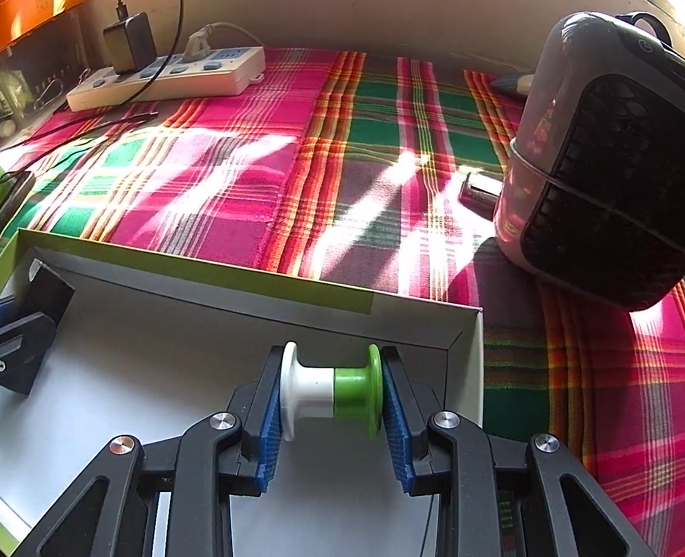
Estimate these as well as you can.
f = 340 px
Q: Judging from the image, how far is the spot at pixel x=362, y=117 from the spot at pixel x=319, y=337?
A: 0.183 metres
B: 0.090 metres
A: A
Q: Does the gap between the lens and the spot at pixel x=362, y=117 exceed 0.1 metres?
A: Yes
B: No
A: A
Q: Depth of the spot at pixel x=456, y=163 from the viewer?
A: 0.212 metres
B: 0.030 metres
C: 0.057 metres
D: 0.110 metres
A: A
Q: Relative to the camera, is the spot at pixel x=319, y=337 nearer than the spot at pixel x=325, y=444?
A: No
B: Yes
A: A
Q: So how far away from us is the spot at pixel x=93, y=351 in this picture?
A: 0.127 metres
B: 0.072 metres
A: A
